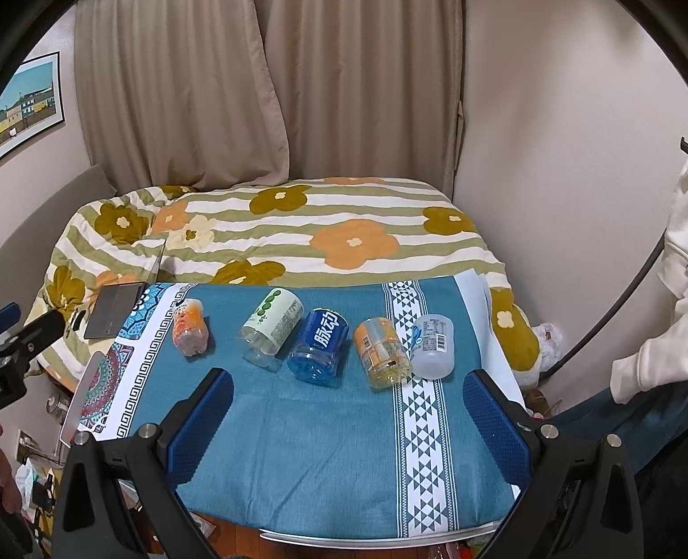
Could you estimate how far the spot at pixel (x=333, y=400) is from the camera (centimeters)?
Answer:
I'd say 33.5 centimeters.
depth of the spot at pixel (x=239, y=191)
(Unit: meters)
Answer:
It's about 1.233 meters away.
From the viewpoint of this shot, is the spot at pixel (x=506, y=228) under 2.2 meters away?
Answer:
yes
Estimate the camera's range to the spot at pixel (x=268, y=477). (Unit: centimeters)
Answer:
The spot at pixel (x=268, y=477) sits about 25.2 centimeters away.
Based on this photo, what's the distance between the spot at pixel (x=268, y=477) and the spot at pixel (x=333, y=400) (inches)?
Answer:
~5.3 inches
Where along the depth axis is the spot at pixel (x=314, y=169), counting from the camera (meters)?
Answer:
Depth: 1.416 meters.
